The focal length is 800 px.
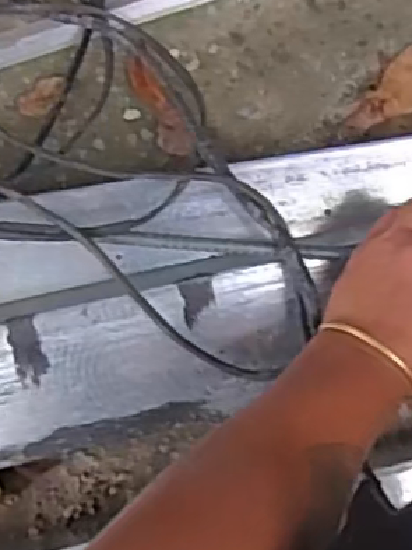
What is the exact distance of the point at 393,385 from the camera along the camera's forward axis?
18.13 inches

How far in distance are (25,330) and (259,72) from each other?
0.286 metres

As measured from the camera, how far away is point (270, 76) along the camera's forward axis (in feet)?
2.141

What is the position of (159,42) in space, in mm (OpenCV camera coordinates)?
(-37, -186, 633)

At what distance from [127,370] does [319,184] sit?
0.637 ft

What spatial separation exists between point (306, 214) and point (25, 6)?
27.9cm

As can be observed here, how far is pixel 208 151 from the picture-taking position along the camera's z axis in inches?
25.61

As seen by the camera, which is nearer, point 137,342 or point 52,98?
point 137,342

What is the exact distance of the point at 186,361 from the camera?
0.542 meters

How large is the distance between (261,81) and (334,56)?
0.064m

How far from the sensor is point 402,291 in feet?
1.573

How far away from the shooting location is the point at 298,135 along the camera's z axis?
65.6 centimetres

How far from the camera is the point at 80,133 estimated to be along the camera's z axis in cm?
62.0

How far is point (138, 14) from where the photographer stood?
62.7 cm

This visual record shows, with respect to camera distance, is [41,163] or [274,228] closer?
[274,228]

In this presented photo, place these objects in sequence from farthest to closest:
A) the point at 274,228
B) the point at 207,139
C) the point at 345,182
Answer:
the point at 207,139 > the point at 345,182 > the point at 274,228

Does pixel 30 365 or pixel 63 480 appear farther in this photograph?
pixel 63 480

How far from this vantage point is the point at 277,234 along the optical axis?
52.6 centimetres

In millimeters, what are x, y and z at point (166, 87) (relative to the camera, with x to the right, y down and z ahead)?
(-31, -151, 639)

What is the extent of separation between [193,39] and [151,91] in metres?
0.055

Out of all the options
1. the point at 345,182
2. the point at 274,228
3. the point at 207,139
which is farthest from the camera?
the point at 207,139

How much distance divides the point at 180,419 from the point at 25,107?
263 millimetres

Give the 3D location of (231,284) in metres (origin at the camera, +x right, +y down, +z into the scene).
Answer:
(0.017, 0.006, 0.534)
